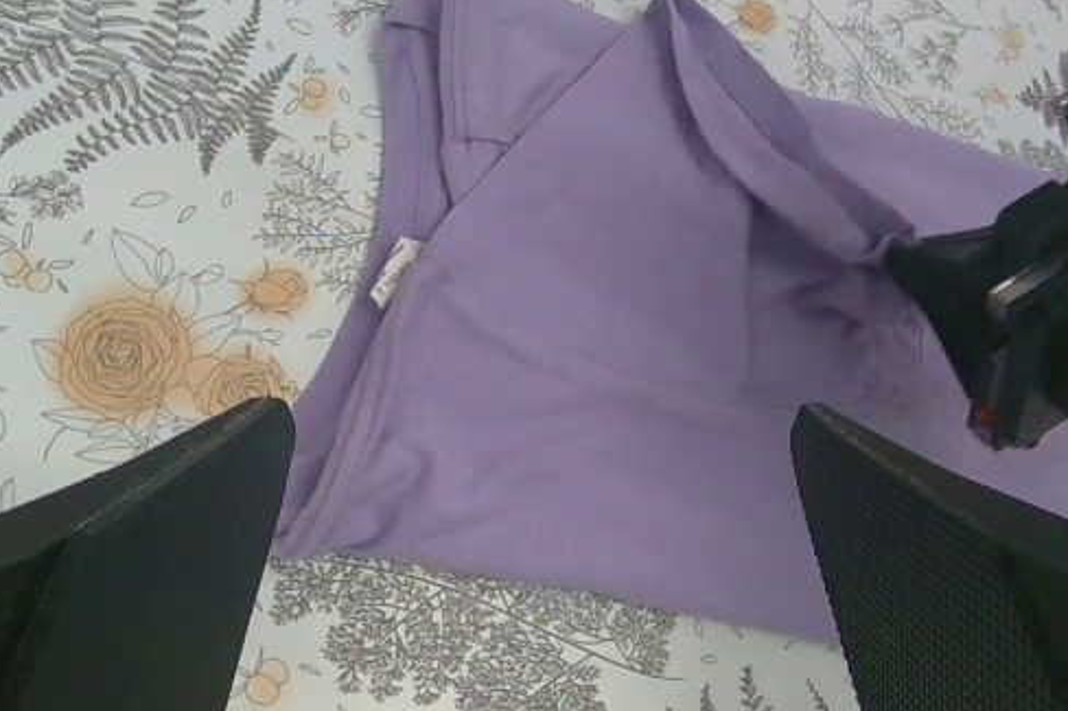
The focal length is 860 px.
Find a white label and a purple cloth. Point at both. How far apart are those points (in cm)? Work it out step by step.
White label: at (408, 250), depth ≈ 32.4 cm
Purple cloth: at (644, 276), depth ≈ 36.2 cm
Gap in the image plane ≈ 9.4 cm
Depth gap = 36.2 − 32.4 = 3.8 cm
Distance = √(gap in the image plane² + depth gap²) = √(9.4² + 3.8²) = 10.1 cm
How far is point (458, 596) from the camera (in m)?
0.309
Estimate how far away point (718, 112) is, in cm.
37.7
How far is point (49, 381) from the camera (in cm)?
28.3
